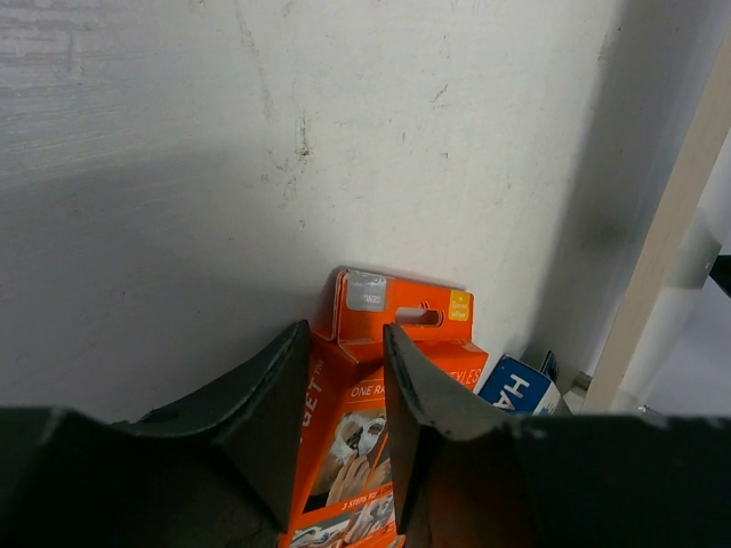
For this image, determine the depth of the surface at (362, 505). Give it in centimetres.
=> ~17.8 centimetres
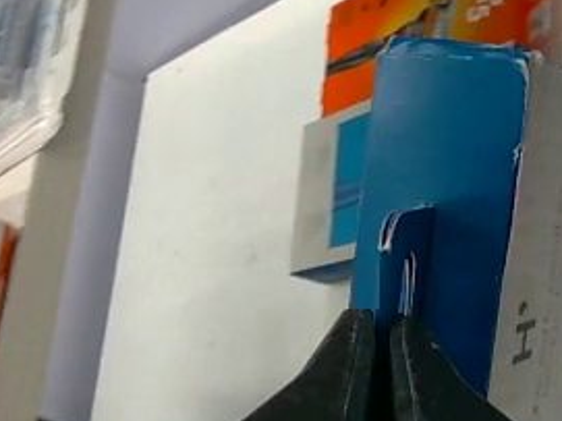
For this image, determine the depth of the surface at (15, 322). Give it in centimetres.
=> ~24.7 centimetres
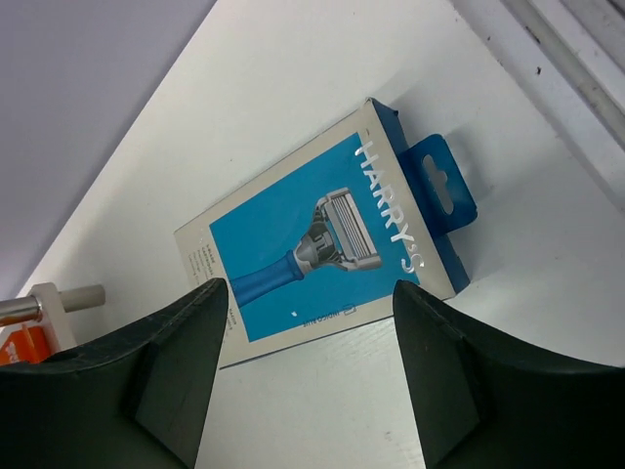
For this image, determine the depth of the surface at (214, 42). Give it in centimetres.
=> ~31.3 centimetres
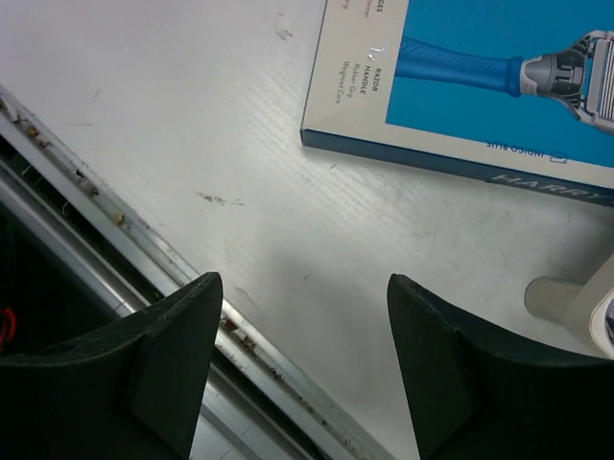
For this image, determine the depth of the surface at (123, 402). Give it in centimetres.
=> ~7.2 centimetres
